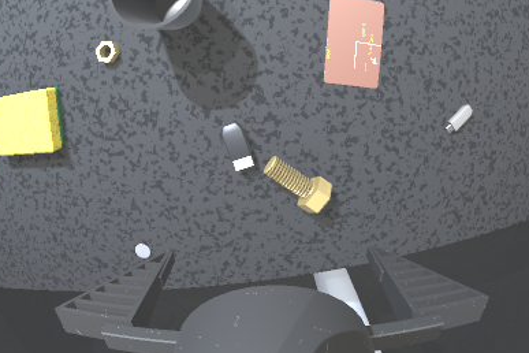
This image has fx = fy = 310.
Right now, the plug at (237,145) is 145 mm from the gripper tips.
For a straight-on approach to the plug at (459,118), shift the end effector 203 mm right and 53 mm up.
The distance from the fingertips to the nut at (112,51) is 232 mm.
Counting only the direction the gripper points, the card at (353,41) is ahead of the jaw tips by 157 mm.
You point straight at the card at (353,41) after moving 79 mm right and 121 mm up.
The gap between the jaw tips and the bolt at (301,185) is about 140 mm.
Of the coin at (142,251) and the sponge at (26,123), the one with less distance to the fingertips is the coin.
